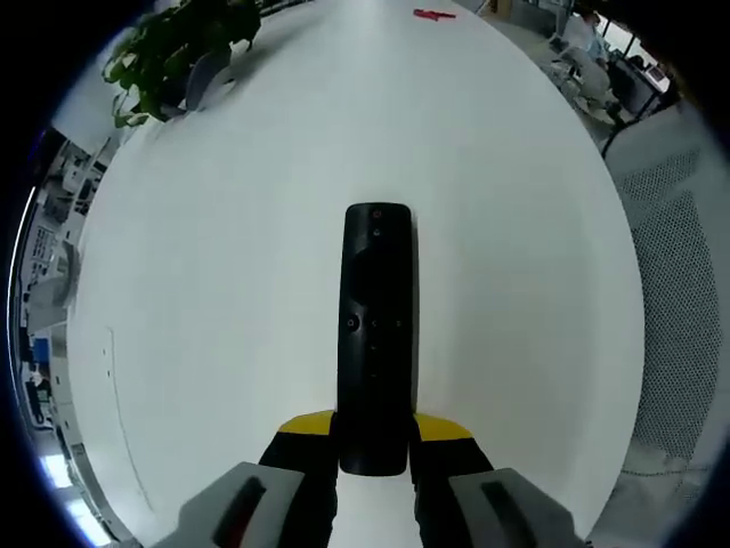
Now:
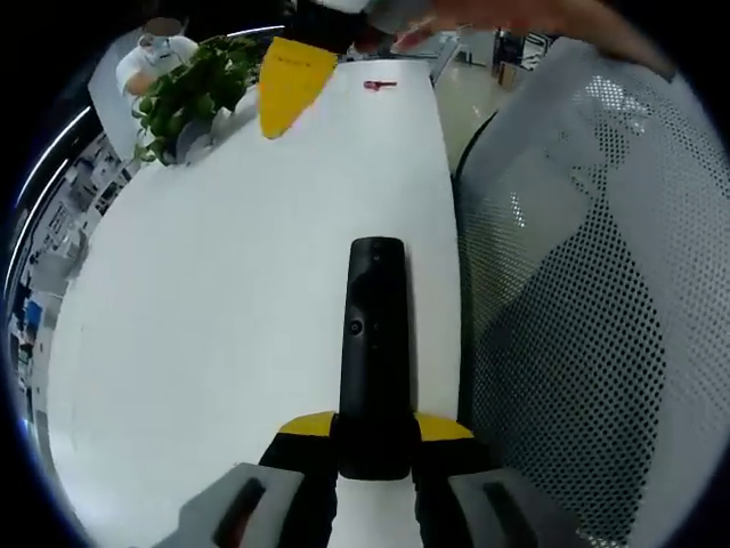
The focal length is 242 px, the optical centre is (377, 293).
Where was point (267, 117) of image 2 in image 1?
moved
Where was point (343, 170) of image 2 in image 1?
[510, 124]
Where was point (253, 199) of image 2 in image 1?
[404, 143]
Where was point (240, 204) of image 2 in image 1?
[382, 150]
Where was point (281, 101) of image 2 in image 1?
moved
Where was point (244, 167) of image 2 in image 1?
[335, 96]
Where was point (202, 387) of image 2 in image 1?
hidden
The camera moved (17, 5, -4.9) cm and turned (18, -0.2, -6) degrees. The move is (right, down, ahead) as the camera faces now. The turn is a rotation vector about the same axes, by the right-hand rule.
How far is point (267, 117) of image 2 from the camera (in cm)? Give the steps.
In image 1: it moved, so can't triangulate
Depth: about 6.9 cm
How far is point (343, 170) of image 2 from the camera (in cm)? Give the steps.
In image 1: (510, 124)
Lens distortion: too large to triangulate
Depth: about 24.0 cm
